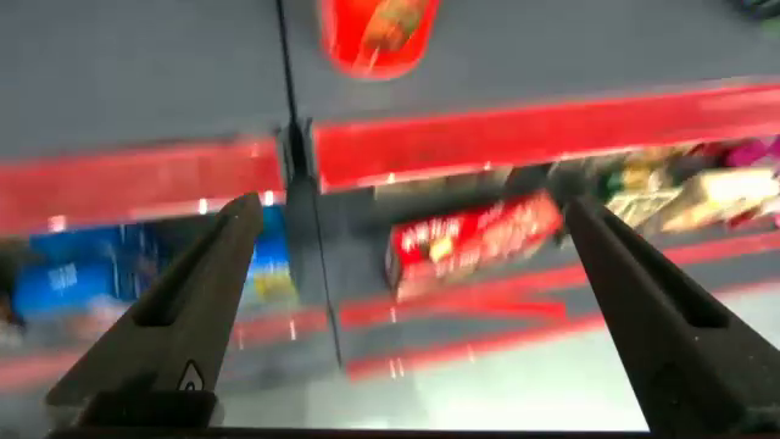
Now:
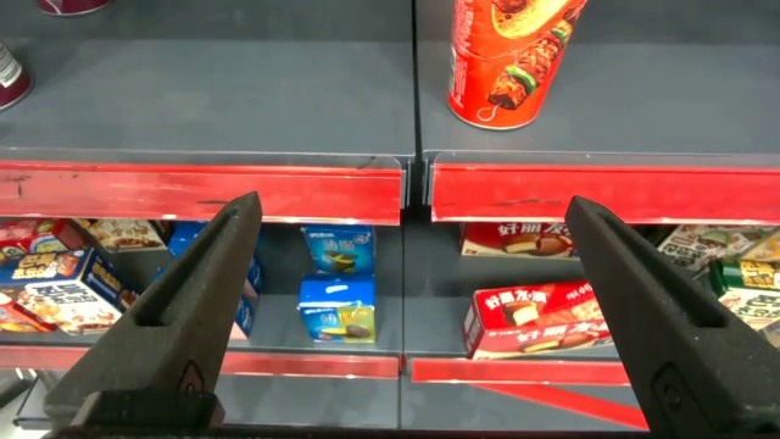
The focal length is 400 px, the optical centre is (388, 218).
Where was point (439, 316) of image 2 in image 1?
[360, 258]
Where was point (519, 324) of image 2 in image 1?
[436, 261]
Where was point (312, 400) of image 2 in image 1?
[248, 356]
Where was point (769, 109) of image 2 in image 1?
[646, 32]
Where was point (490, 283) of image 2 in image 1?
[407, 216]
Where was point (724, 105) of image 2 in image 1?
[607, 30]
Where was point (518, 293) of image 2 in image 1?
[432, 229]
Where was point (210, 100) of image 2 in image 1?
[6, 69]
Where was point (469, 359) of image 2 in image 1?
[394, 299]
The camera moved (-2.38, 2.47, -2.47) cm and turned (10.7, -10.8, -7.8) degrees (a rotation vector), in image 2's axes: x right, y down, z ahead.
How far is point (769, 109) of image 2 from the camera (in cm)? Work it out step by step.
In image 1: (646, 32)
Lens distortion: small
With the camera's turn undone = (646, 32) rotated by (-10.7, 10.8, 7.8) degrees = (768, 139)
Disparity in y = 139 - 109 = 30 px
Pixels from centre = 139 - 218 = -79 px
Depth = (focal length · move down - pixels from centre · move ahead) / disparity = (400 · 2.47 - (-79) · (-2.47)) / 30 = (988 - 195.13) / 30 = 792.87 / 30 = 26.4 cm
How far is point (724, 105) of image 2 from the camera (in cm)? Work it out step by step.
In image 1: (607, 30)
Lens distortion: small
With the camera's turn undone = (607, 30) rotated by (-10.7, 10.8, 7.8) degrees = (720, 134)
Disparity in y = 134 - 105 = 29 px
Pixels from centre = 134 - 218 = -84 px
Depth = (focal length · move down - pixels from centre · move ahead) / disparity = (400 · 2.47 - (-84) · (-2.47)) / 29 = (988 - 207.48) / 29 = 780.52 / 29 = 26.9 cm
